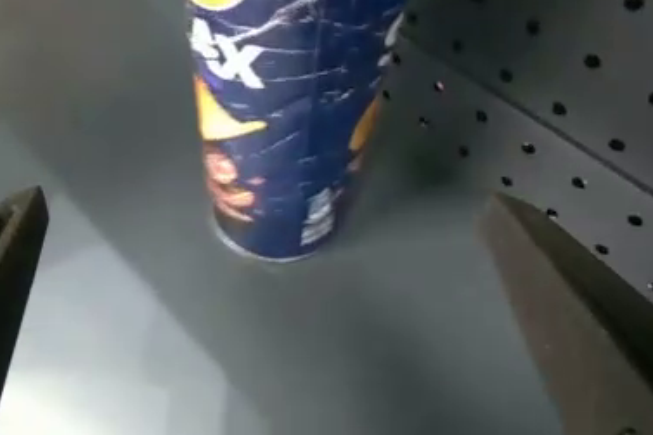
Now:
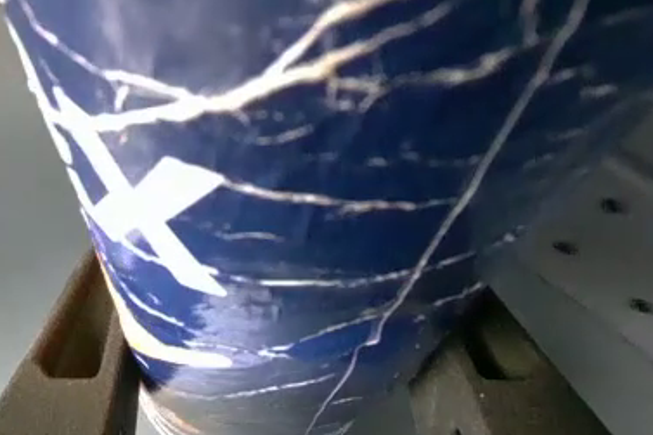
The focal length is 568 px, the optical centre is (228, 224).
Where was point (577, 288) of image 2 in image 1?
[473, 179]
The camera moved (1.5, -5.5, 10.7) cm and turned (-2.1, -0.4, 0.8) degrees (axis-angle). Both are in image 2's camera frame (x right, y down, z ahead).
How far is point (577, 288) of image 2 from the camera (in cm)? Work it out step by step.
In image 1: (473, 179)
Lens distortion: small
Corrected for the turn = (473, 179) rotated by (2.1, 0.4, -0.8) degrees = (478, 154)
Shift in y = 154 - 288 = -134 px
Pixels from centre = 154 - 224 = -70 px
Depth = (focal length × move down - pixels from centre × move ahead) / shift = (568 × (-5.5) - (-70) × 10.7) / (-134) = (-3124 - (-749)) / (-134) = -2375 / (-134) = 17.7 cm
